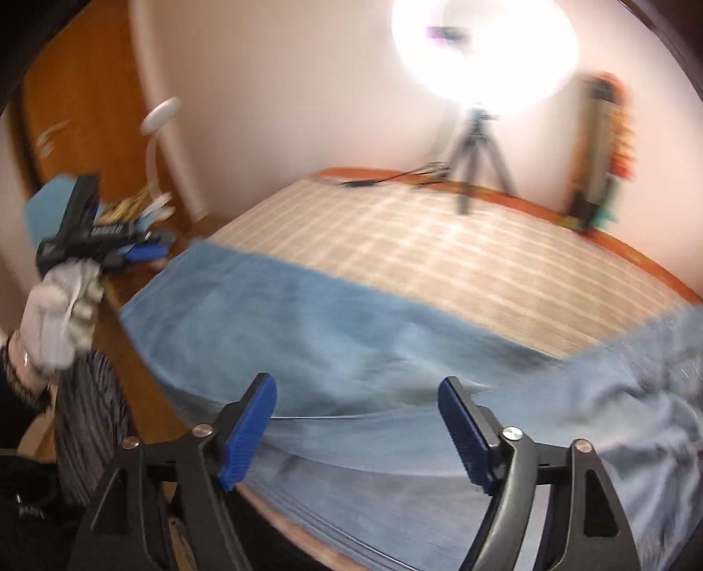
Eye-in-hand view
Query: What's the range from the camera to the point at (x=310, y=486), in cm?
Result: About 19 centimetres.
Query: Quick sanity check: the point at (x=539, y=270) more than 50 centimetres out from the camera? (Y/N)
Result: N.
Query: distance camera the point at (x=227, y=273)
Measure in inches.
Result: About 16 inches.
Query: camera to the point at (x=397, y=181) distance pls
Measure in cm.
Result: About 54 centimetres.
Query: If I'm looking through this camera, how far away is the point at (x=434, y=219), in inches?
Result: About 17 inches.
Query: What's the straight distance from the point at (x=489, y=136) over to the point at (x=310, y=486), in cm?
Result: About 62 centimetres.
